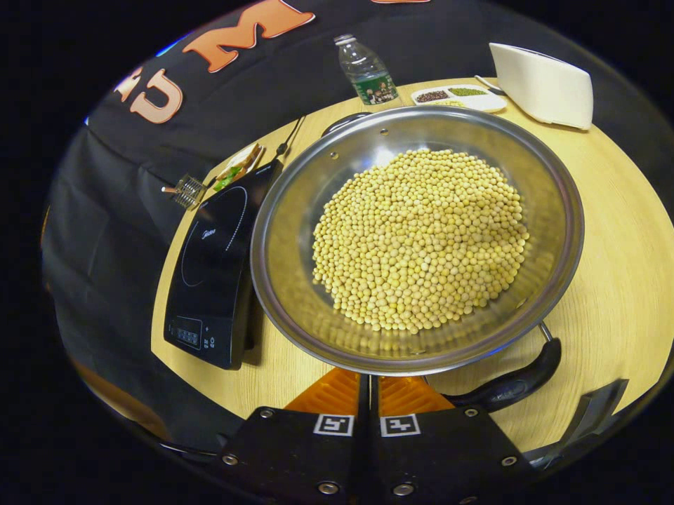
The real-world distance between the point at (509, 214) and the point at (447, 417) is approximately 16.4 cm.
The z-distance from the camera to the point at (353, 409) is 7.2 cm.
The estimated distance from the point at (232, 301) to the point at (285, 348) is 7.9 cm.
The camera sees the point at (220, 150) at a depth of 74.8 cm.
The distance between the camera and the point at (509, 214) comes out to 14.1 cm.
